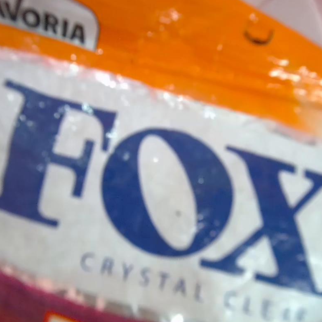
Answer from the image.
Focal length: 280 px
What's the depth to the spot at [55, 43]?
Depth: 5.0 cm.
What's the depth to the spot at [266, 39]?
Depth: 5.1 cm.
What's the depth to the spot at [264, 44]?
Depth: 5.2 cm.
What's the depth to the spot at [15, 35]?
Depth: 4.9 cm.
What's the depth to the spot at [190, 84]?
Depth: 5.1 cm.
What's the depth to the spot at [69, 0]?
Depth: 4.8 cm.
